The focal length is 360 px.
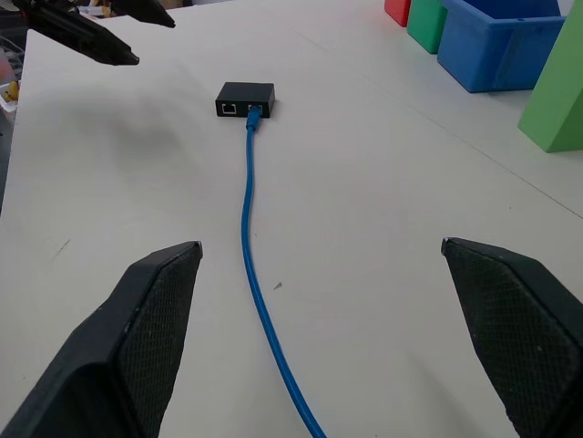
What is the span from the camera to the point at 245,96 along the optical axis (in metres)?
0.358

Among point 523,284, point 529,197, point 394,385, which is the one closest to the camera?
point 523,284

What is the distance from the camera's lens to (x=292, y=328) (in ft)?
0.642

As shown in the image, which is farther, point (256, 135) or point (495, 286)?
point (256, 135)

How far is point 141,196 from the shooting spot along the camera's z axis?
281 mm

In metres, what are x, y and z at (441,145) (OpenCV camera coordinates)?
(0.144, -0.068, 0.334)

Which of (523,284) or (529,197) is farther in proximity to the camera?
(529,197)

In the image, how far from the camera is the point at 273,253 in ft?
0.775

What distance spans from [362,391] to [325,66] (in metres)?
0.407

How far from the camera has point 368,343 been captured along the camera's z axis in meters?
0.187

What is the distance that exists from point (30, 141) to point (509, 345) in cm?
40.6

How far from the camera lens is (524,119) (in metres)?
0.344

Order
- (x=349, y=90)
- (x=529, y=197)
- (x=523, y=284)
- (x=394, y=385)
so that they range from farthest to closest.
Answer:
(x=349, y=90)
(x=529, y=197)
(x=394, y=385)
(x=523, y=284)

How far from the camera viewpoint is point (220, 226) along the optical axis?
0.255m

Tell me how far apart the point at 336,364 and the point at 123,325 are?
14.1 centimetres

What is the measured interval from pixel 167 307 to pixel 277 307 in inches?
5.33

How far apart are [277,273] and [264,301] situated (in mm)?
22

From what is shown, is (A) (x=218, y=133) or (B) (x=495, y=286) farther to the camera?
(A) (x=218, y=133)

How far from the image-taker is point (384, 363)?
6.99 inches

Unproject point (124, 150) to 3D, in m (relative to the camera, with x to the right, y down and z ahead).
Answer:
(-0.148, -0.063, 0.326)

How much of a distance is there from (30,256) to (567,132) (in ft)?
1.422

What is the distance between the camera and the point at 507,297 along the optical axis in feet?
0.241

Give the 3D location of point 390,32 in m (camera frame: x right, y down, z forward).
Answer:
(0.161, -0.289, 0.554)
